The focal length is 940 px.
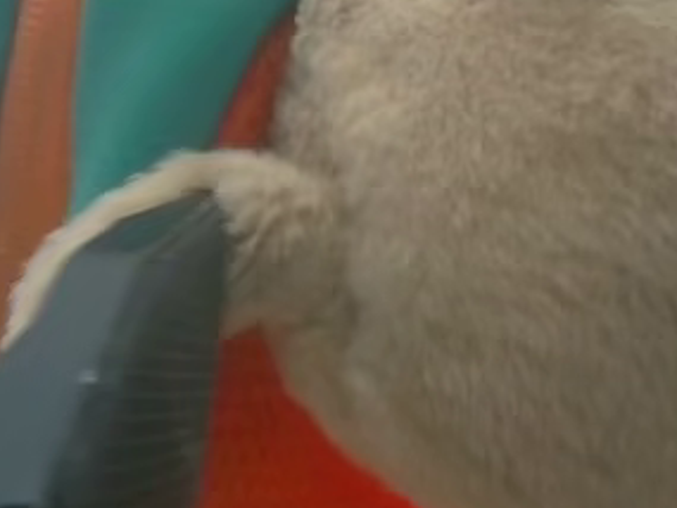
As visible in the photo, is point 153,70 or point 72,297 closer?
point 72,297

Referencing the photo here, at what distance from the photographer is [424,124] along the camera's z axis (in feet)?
0.298

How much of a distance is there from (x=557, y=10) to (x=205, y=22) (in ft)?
0.132

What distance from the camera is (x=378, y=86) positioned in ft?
0.316

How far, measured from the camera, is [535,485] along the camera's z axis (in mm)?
85

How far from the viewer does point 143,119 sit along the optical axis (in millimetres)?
106

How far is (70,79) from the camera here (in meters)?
0.118

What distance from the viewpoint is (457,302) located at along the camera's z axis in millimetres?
87

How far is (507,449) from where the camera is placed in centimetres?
8.6

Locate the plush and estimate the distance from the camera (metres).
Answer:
(599, 248), 0.083 metres

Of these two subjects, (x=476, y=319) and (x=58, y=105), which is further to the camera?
(x=58, y=105)

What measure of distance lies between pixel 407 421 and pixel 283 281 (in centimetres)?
1.8

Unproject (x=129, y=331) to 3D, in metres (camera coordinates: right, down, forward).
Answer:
(-0.016, 0.006, 0.074)

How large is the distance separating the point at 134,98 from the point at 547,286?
52 millimetres

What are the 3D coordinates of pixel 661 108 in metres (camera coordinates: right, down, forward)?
(0.030, -0.014, 0.084)

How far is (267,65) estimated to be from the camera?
0.107 m
